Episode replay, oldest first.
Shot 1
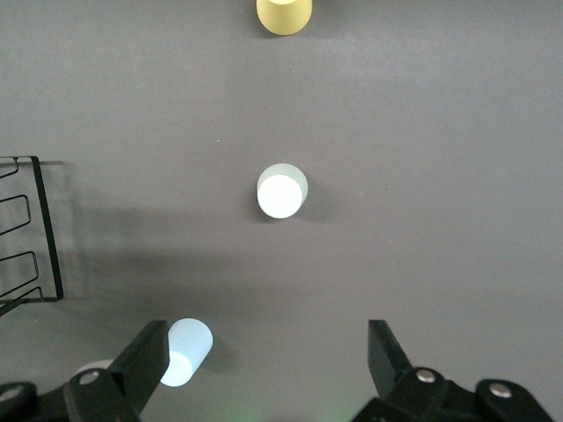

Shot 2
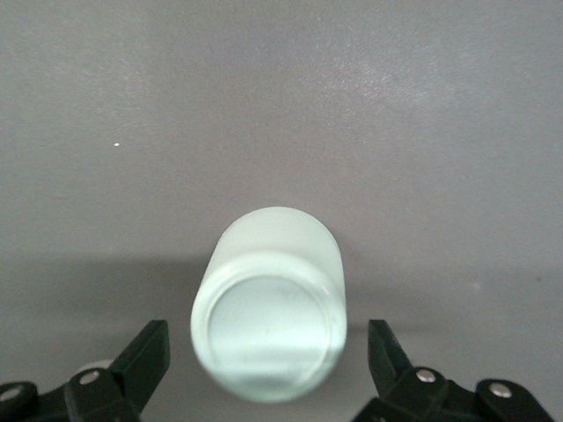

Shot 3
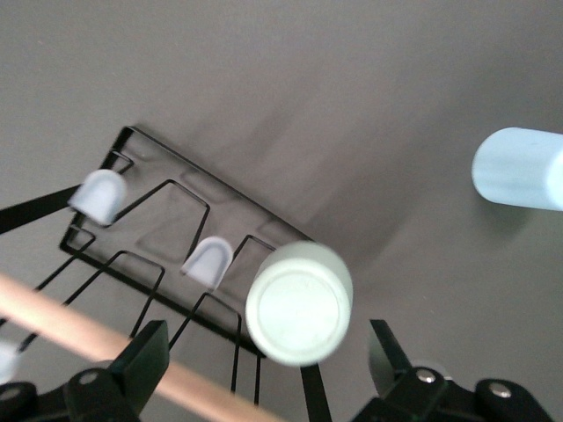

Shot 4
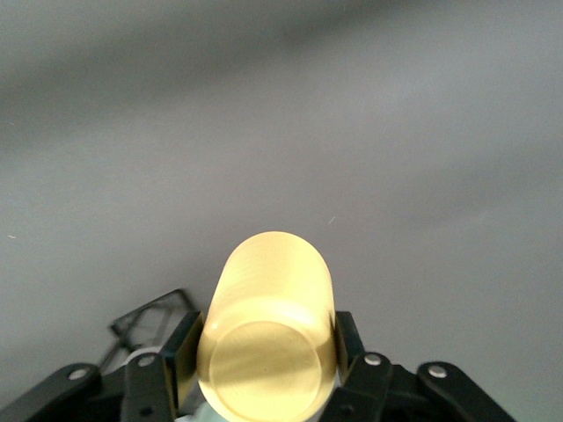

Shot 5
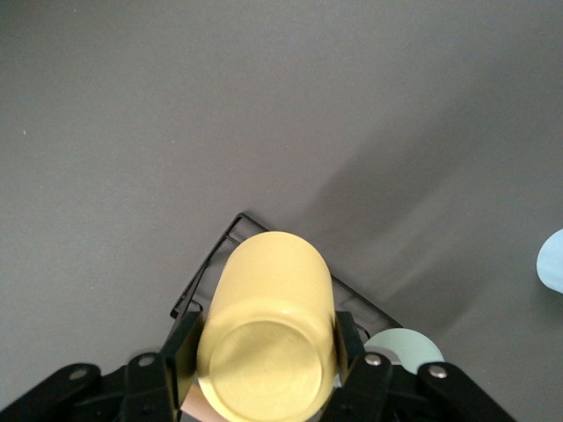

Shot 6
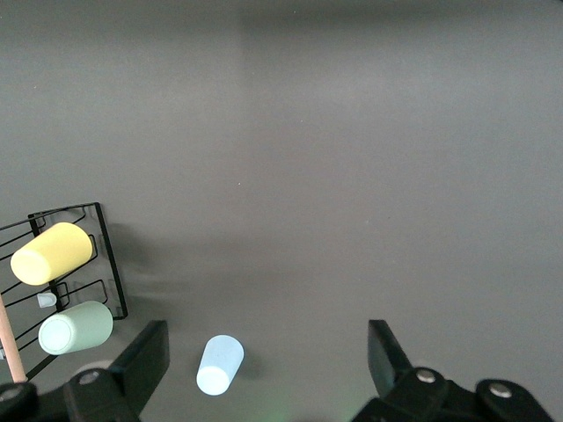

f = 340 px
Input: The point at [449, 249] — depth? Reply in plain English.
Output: The point at [449, 249] sits 23.0 in from the camera.
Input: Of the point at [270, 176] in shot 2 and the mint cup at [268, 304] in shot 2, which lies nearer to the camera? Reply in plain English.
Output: Of the mint cup at [268, 304] in shot 2 and the point at [270, 176] in shot 2, the one nearer the lens is the mint cup at [268, 304] in shot 2.
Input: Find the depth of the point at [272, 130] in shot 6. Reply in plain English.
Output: The camera is separated from the point at [272, 130] in shot 6 by 21.9 in.
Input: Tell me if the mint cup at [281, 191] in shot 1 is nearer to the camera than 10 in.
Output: no
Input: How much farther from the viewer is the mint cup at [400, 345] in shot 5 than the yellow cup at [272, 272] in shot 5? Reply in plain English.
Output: The difference in camera distance, the mint cup at [400, 345] in shot 5 minus the yellow cup at [272, 272] in shot 5, is 4.8 in.
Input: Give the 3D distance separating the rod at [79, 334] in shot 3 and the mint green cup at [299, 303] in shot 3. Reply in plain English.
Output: Straight-line distance, the rod at [79, 334] in shot 3 to the mint green cup at [299, 303] in shot 3: 4.1 in.
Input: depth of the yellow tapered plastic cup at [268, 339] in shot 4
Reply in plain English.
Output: Relative to the camera, the yellow tapered plastic cup at [268, 339] in shot 4 sits at a depth of 5.1 in.
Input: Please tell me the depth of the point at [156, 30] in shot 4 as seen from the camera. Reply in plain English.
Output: The estimated depth of the point at [156, 30] in shot 4 from the camera is 17.1 in.
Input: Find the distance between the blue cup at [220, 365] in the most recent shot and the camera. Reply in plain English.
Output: The blue cup at [220, 365] in the most recent shot is at a depth of 22.7 in.
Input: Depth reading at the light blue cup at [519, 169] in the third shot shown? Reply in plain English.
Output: Measured from the camera, the light blue cup at [519, 169] in the third shot shown is 11.2 in away.
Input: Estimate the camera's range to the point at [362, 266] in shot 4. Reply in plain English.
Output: The estimated depth of the point at [362, 266] in shot 4 from the camera is 20.6 in.
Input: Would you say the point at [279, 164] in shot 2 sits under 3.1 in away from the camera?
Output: no
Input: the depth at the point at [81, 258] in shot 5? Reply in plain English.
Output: The point at [81, 258] in shot 5 is at a depth of 13.5 in.
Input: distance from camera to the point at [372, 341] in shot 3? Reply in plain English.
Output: The point at [372, 341] in shot 3 sits 5.5 in from the camera.
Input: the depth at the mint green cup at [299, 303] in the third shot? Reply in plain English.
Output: The z-distance from the camera to the mint green cup at [299, 303] in the third shot is 7.0 in.
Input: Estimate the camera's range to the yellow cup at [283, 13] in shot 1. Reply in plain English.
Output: Relative to the camera, the yellow cup at [283, 13] in shot 1 sits at a depth of 16.2 in.
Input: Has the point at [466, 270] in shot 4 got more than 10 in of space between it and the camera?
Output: yes
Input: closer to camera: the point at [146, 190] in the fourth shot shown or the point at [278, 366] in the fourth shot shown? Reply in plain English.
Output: Looking at the point at [146, 190] in the fourth shot shown and the point at [278, 366] in the fourth shot shown, what sits nearer the lens is the point at [278, 366] in the fourth shot shown.
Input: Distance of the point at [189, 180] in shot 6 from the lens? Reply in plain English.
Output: From the lens, the point at [189, 180] in shot 6 is about 23.0 in away.
